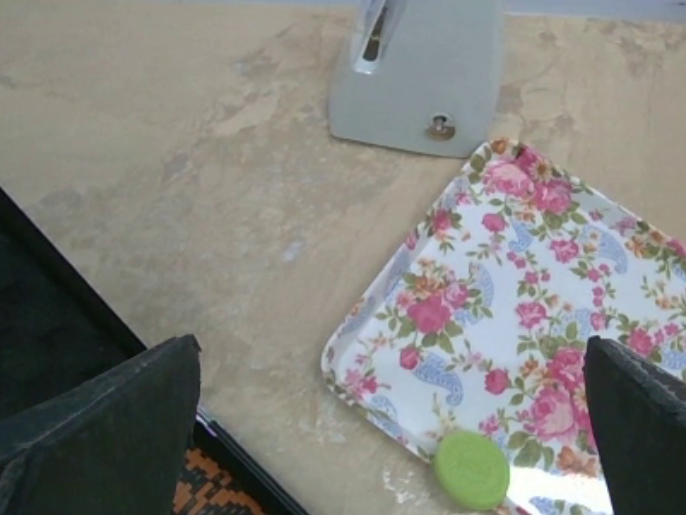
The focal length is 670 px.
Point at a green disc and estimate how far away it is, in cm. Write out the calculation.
Location: (471, 466)
Endpoints: (443, 439), (502, 498)
Apparent span = sqrt((502 - 443)^2 + (498 - 439)^2) = 83 px
Physical span: about 4.4 cm
Distance from the camera = focal length * physical span / apparent span = 670 * 4.4 / 83 = 35.5 cm
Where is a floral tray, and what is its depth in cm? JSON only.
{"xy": [524, 262], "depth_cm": 43.7}
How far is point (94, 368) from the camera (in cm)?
30.7
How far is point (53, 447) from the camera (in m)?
0.087
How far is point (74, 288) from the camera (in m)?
0.271
